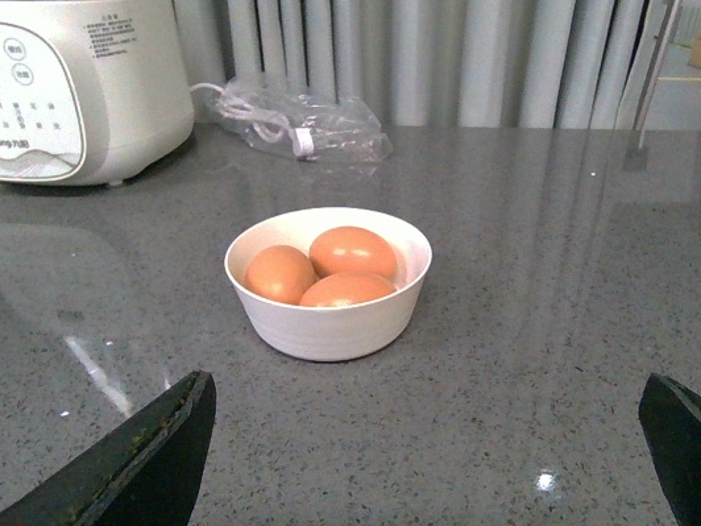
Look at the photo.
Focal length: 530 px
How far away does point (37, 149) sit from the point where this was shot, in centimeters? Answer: 46.9 centimetres
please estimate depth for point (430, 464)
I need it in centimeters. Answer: 23.0 centimetres
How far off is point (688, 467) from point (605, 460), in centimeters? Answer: 16.6 centimetres
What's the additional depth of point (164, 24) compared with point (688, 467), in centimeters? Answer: 44.5 centimetres
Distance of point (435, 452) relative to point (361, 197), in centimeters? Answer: 30.2 centimetres
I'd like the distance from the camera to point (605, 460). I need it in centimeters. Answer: 22.8 centimetres
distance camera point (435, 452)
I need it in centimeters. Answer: 23.6 centimetres
